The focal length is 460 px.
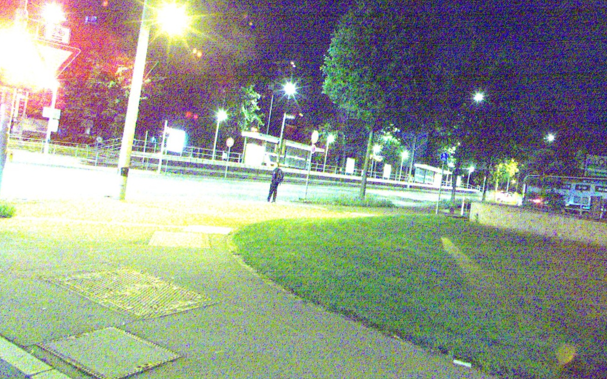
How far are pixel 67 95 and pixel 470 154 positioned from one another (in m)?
40.5

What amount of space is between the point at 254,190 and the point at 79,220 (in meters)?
18.1

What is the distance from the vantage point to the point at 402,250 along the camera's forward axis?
6586 mm

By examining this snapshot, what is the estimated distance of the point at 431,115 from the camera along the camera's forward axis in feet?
79.2

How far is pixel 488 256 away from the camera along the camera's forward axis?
6.09 m

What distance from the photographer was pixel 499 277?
5.50m

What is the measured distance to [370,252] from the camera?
6.62m

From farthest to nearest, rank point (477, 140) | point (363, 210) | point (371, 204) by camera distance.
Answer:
point (477, 140), point (371, 204), point (363, 210)

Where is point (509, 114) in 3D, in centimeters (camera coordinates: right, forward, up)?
(1664, 3532, 584)

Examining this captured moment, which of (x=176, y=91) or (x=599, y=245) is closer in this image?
(x=599, y=245)

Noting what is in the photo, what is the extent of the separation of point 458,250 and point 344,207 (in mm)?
14424

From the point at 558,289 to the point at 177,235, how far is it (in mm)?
6385

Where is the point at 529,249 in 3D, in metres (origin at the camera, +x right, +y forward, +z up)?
(3.24, 6.26, -0.83)

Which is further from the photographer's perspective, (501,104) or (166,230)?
(501,104)

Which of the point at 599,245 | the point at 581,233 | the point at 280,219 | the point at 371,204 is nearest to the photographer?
the point at 599,245

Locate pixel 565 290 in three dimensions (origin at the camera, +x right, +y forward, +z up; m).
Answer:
(3.05, 5.06, -1.14)

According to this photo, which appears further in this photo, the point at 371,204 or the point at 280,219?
the point at 371,204

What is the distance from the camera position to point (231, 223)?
10.8 meters

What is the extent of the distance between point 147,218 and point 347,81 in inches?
626

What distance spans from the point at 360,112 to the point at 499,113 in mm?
16006

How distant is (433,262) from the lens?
19.7 ft

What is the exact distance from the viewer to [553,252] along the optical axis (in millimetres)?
6137

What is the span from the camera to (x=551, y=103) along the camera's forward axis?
188 feet
